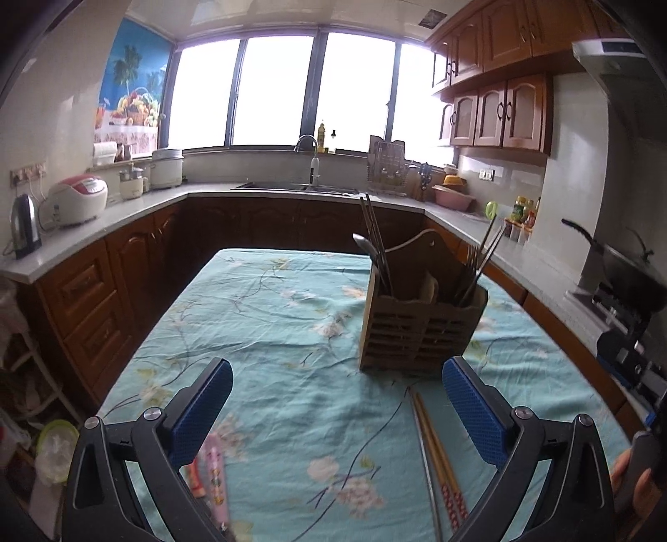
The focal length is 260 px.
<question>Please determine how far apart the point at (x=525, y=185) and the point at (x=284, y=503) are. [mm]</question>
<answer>1726 millimeters</answer>
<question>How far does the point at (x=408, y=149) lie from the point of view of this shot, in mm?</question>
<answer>Looks like 1691 millimeters.</answer>
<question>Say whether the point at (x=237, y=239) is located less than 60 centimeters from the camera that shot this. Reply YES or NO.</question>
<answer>NO</answer>
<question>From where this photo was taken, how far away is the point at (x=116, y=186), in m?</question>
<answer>Maybe 1.042 meters.</answer>
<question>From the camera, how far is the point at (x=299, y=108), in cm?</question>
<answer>161.3 centimeters.</answer>
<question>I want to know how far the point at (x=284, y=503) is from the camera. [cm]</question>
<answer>Somewhere near 17.2 centimeters.</answer>
